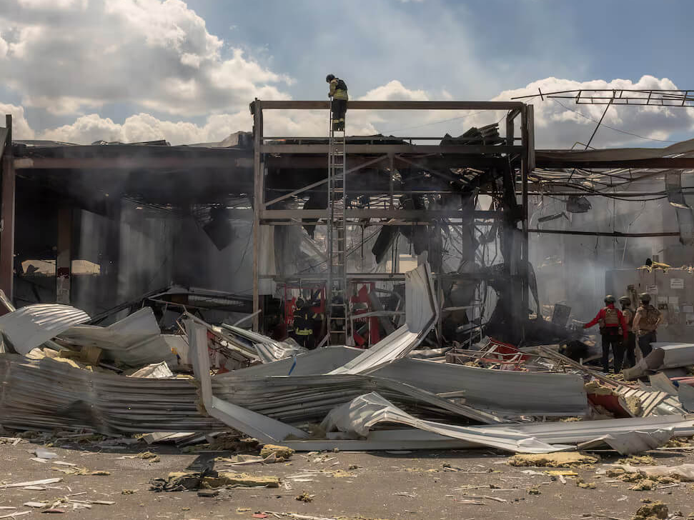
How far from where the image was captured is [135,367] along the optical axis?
1168 cm

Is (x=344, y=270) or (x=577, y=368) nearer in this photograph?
(x=577, y=368)

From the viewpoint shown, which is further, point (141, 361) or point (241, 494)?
point (141, 361)

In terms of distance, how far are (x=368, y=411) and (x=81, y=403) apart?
10.6 ft

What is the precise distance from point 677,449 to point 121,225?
2362 centimetres

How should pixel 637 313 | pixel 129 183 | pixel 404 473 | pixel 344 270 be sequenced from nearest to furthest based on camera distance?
pixel 404 473 → pixel 637 313 → pixel 344 270 → pixel 129 183

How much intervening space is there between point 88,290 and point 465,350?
16611mm

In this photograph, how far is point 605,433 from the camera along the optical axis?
26.0 ft

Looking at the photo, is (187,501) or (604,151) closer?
(187,501)

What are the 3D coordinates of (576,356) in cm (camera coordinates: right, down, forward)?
(485, 203, 1639)

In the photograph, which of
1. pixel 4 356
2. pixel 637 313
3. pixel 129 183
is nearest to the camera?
pixel 4 356

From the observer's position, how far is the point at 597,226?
130ft

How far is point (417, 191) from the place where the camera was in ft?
61.7

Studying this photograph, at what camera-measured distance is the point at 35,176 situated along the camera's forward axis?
1908 centimetres

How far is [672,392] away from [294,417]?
5261mm

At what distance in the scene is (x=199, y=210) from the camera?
1053 inches

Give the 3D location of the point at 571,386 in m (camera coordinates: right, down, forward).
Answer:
(2.61, 1.47, 9.00)

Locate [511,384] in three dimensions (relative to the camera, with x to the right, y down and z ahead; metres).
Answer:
(1.91, 1.45, 8.97)

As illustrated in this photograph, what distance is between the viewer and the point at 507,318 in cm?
1807

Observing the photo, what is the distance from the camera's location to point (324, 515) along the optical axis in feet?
18.1

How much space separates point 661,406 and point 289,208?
15074 mm

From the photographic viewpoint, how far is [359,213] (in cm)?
1733

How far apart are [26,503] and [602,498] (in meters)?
4.42
